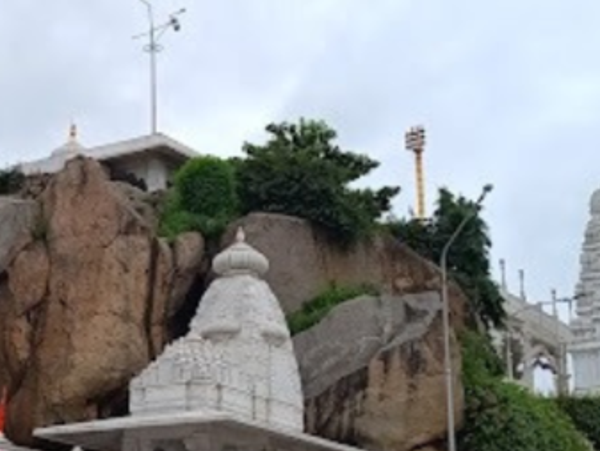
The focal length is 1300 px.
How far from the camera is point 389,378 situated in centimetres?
2390

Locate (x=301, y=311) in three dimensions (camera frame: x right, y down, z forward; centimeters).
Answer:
(1, 173, 2675)

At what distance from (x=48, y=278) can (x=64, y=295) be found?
2.20ft

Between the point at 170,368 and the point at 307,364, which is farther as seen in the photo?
the point at 307,364

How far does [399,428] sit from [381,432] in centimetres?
36

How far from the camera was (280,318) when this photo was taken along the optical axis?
920 inches

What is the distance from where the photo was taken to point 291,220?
2774 cm

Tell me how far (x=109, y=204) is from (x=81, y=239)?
3.49 feet

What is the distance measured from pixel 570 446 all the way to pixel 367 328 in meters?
4.81

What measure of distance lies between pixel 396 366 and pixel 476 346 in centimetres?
403

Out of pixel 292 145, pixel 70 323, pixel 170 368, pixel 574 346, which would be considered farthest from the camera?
pixel 574 346

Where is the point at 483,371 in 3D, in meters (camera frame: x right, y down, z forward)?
(3.52, 2.84, 26.44)

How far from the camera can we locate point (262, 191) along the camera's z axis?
1113 inches

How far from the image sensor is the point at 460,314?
2828cm

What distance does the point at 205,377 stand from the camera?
20388 mm

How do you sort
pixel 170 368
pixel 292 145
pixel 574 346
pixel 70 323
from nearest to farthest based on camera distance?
pixel 170 368
pixel 70 323
pixel 292 145
pixel 574 346

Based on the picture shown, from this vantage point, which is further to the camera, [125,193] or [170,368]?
[125,193]

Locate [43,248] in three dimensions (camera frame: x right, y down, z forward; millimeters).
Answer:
(-5165, 484, 25889)

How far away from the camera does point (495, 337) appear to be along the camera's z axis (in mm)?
43475

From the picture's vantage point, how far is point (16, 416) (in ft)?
80.6

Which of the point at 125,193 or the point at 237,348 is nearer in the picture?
the point at 237,348

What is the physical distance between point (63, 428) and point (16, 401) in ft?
13.1

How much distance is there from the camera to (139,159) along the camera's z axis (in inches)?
1484
